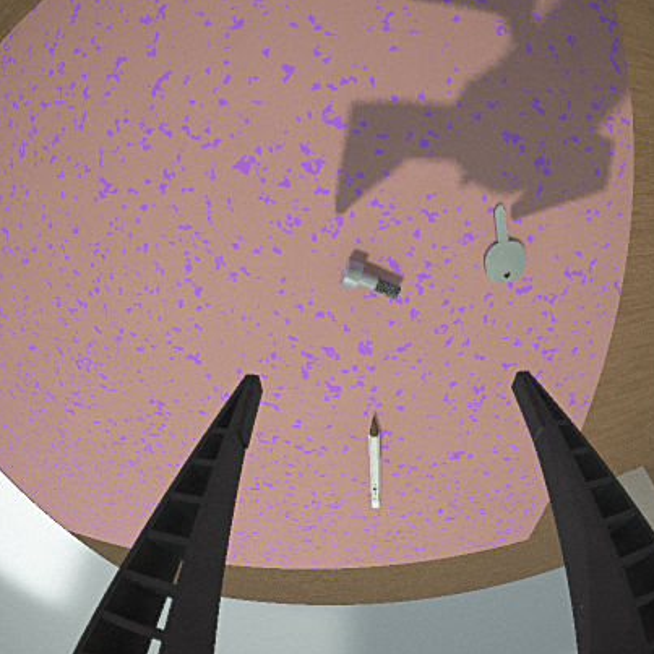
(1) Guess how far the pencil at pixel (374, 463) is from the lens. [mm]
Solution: 258 millimetres
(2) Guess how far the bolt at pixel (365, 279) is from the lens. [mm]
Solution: 172 millimetres
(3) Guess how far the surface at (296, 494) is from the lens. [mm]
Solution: 306 millimetres
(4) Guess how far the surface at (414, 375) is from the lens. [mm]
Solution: 217 millimetres
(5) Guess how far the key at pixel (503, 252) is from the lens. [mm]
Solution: 164 millimetres
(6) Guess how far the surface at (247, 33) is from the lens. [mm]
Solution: 118 millimetres
